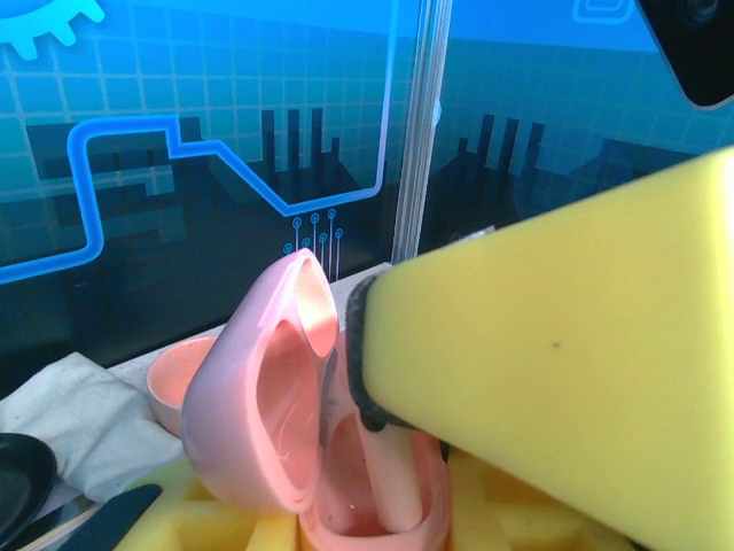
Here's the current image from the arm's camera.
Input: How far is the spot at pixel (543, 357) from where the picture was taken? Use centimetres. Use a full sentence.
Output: Judging by eye, the spot at pixel (543, 357) is 3.9 cm from the camera.
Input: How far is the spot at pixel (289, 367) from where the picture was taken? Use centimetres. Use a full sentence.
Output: Judging by eye, the spot at pixel (289, 367) is 6.9 cm from the camera.
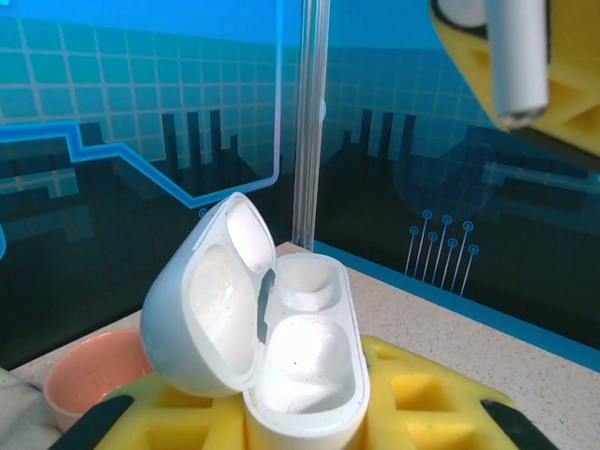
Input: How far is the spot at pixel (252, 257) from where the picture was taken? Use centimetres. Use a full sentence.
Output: Judging by eye, the spot at pixel (252, 257) is 8.7 cm from the camera.
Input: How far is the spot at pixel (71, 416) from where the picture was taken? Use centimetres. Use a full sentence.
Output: Judging by eye, the spot at pixel (71, 416) is 31.9 cm from the camera.
